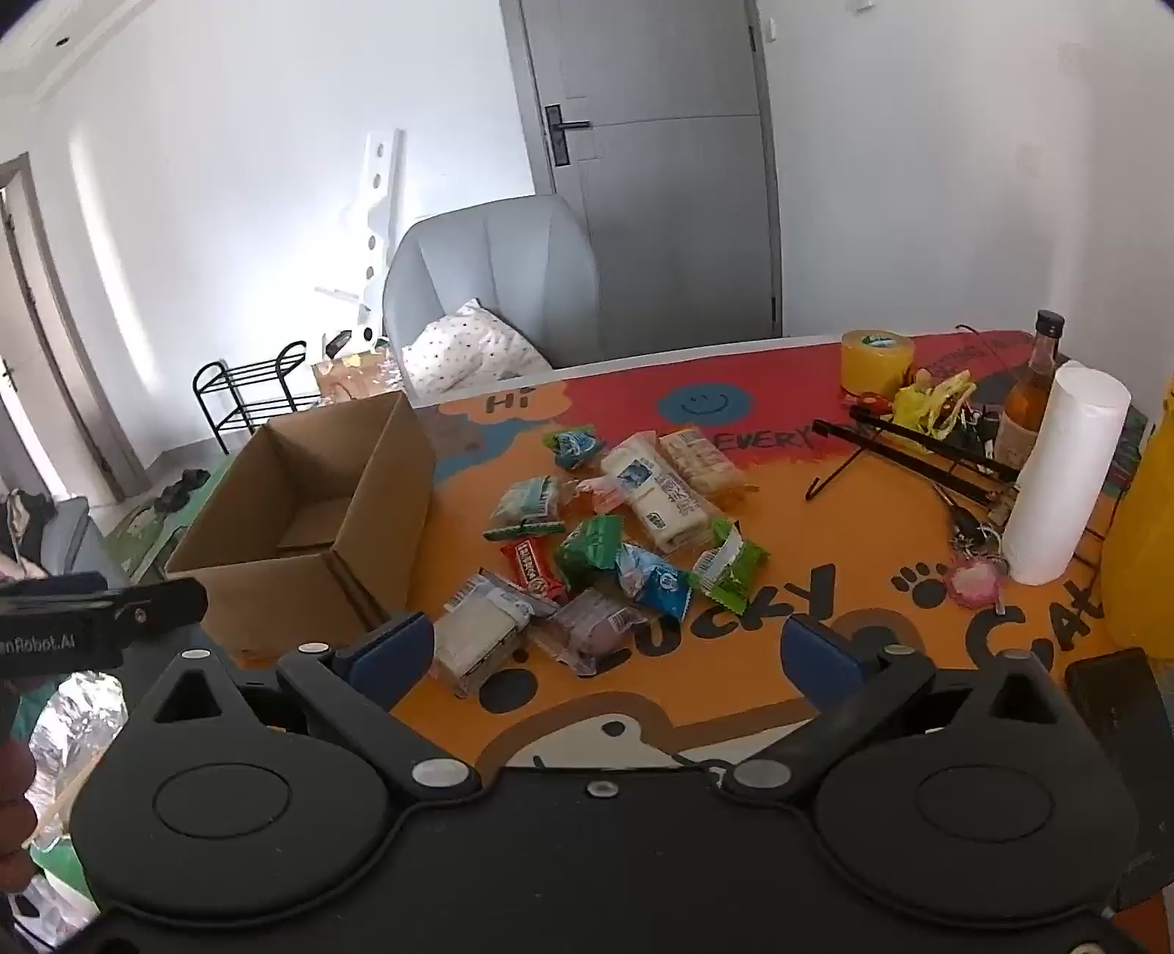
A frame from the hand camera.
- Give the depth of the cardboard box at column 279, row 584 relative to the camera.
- 29.0 cm
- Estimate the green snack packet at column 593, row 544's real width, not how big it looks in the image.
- 4.8 cm
